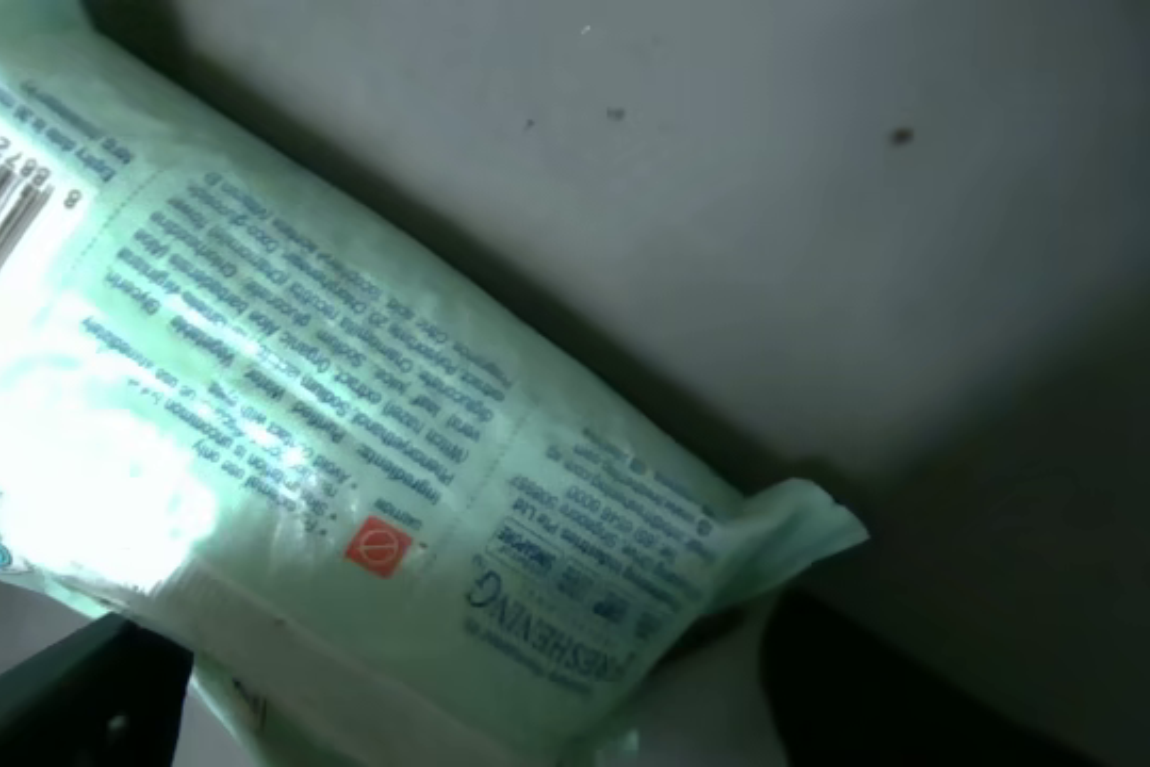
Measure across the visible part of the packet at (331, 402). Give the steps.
Physical size ≈ 5.3 cm
Endpoints: (178, 638), (428, 254)
Size in pixels = √((428 − 178)² + (638 − 254)²) = 458 px
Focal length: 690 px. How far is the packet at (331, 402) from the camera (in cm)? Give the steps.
Distance = focal length × physical size / size in pixels = 690 × 5.3 / 458 = 8.0 cm
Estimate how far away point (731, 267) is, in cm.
8.7
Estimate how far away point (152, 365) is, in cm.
7.4
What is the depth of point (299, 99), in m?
0.091
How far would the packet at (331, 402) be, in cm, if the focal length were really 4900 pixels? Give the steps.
Distance = focal length × physical size / size in pixels = 4900 × 5.3 / 458 = 56.7 cm
